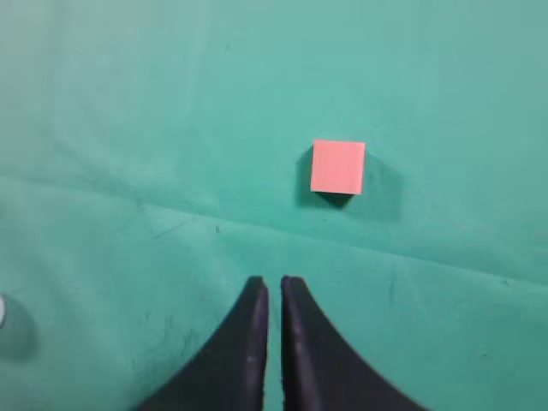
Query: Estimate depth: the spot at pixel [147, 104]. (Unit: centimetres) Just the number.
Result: 29.8
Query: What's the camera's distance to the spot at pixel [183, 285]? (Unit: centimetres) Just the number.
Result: 30.0
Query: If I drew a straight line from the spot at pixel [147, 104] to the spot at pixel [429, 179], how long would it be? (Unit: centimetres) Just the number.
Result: 20.1
